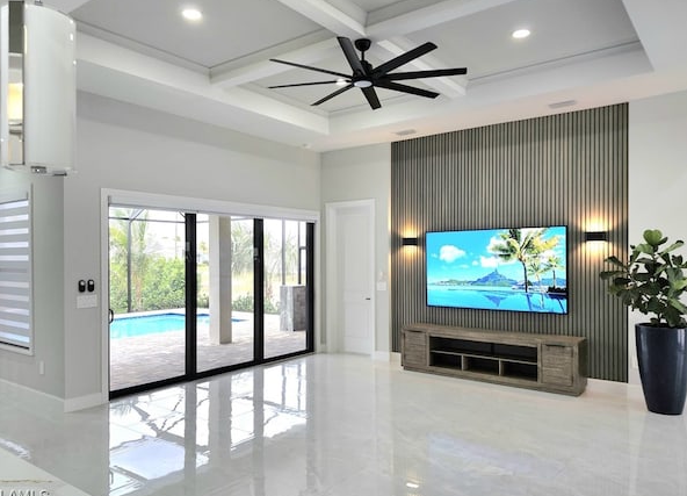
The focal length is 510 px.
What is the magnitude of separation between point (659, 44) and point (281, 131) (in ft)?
13.2

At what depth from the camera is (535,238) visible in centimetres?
579

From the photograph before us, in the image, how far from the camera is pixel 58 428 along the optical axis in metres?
4.30

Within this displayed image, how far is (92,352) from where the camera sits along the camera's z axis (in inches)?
195

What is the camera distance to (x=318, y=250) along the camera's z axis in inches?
302

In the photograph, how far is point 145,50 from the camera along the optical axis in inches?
175

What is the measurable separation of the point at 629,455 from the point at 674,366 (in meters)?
1.32

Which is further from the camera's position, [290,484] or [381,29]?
[381,29]

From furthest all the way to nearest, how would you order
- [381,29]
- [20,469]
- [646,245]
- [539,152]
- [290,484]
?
1. [539,152]
2. [646,245]
3. [381,29]
4. [290,484]
5. [20,469]

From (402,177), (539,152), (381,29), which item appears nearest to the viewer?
(381,29)

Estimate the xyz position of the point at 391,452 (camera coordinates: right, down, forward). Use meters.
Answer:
(0.35, 1.51, 3.81)

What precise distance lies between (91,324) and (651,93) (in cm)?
593

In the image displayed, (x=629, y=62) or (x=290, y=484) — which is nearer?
(x=290, y=484)

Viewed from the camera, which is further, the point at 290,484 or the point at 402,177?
the point at 402,177

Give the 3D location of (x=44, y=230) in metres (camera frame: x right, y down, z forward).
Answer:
(-2.96, -0.17, 5.00)

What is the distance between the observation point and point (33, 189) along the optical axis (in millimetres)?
5179

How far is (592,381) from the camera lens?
550 centimetres

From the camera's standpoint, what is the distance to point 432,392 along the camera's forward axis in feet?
17.9

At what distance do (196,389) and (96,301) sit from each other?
1.42 meters

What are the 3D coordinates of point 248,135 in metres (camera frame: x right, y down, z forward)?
(-1.22, -1.45, 6.55)

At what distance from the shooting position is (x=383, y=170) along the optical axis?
7.13 metres

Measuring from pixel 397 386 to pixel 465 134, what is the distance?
3.19m

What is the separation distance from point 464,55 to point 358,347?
439 cm
